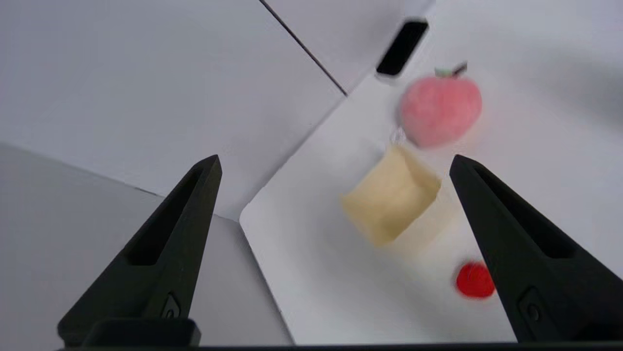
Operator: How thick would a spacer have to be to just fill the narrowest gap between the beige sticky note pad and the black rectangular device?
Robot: 8.8 in.
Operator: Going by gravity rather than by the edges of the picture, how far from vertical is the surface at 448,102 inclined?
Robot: 63°.
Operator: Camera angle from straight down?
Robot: 43°.
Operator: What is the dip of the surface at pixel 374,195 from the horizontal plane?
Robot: 77°.
